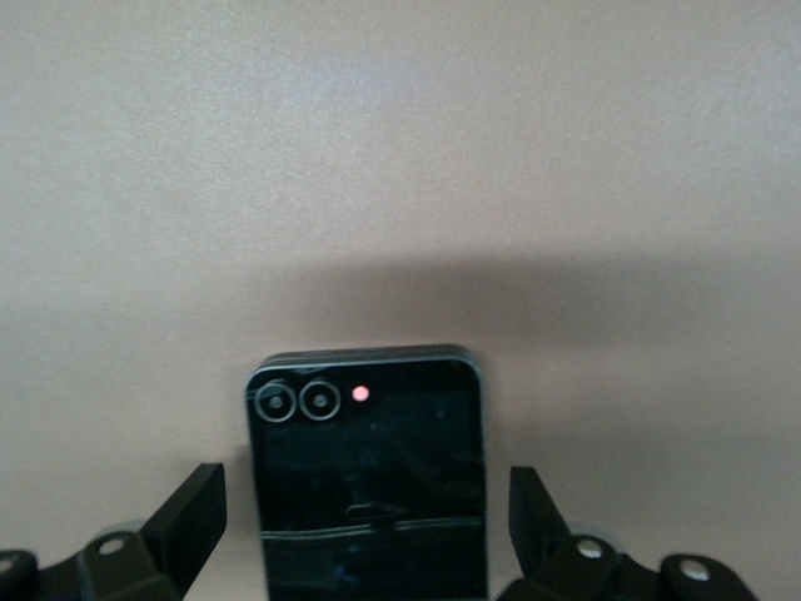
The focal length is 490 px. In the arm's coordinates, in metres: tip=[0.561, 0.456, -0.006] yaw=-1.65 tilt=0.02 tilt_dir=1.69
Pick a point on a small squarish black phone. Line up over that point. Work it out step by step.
Small squarish black phone: at (366, 482)
Spot straight below the gripper: (371, 478)
Offset right in the picture ≈ 0.000 m
Offset up in the picture ≈ 0.008 m
Picture right, in the arm's axes = (cos(yaw), sin(yaw)) = (cos(-1.65), sin(-1.65)) = (-0.079, -0.997)
Picture up, in the arm's axes = (-sin(yaw), cos(yaw)) = (0.997, -0.079)
Move = offset right × picture right + offset up × picture up = 0.000 × (-0.079, -0.997) + 0.008 × (0.997, -0.079) = (0.008, -0.001) m
Target = tip + move = (0.561, 0.456) + (0.008, -0.001) = (0.569, 0.455) m
Length of the move = √(0.008² + (-0.001)²) = 0.008 m
Lined up already (within 0.02 m)? 0.008 < 0.02, so yes
